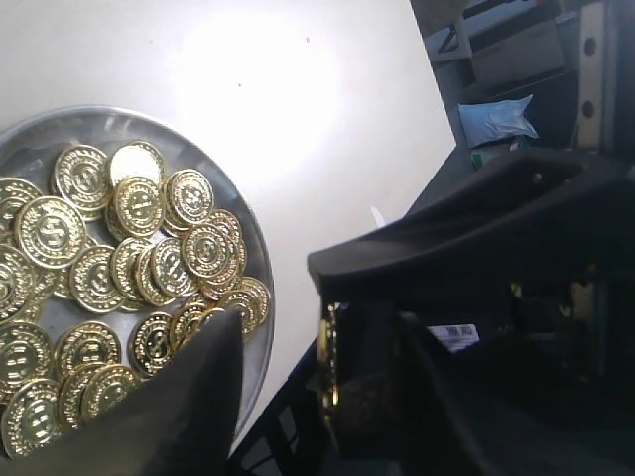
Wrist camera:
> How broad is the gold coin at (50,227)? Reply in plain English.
A gripper closing on the gold coin at (50,227) needs an opening of about 33 millimeters.
